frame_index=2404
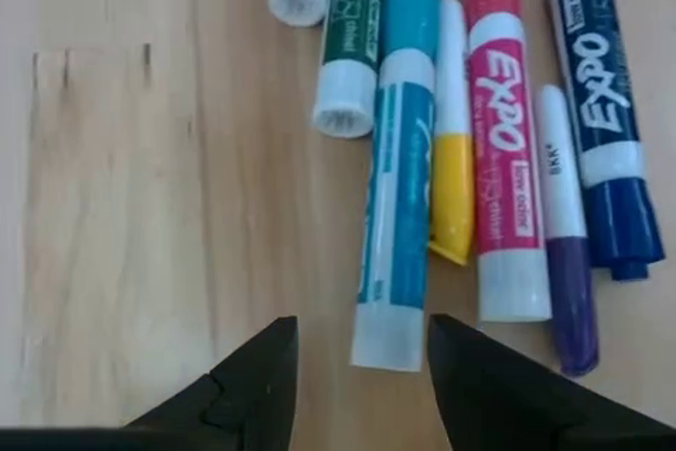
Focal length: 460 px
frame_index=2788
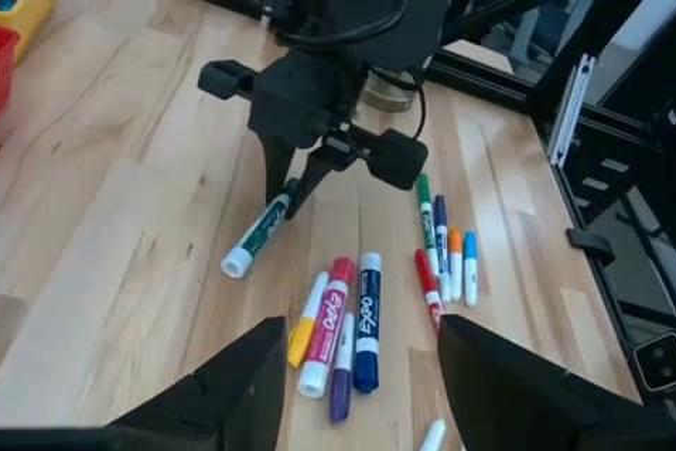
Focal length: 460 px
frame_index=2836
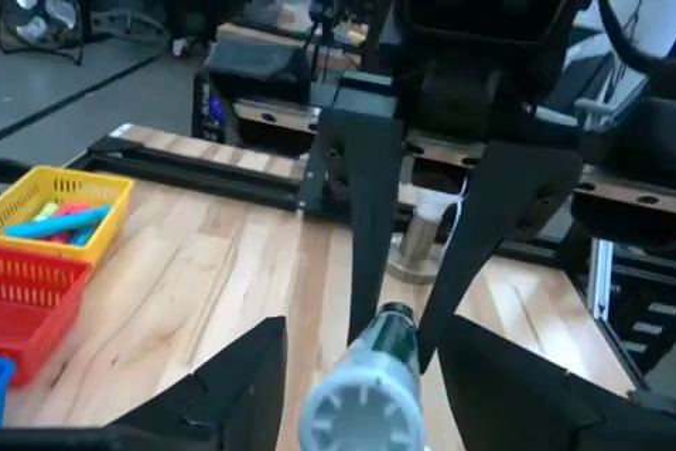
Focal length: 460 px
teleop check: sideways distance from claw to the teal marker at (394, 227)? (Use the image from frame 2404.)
Right 0.008 meters

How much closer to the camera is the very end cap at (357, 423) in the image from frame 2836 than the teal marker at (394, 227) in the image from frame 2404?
0.052 meters

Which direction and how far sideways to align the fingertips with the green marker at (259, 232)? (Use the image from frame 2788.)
Left 0.062 meters

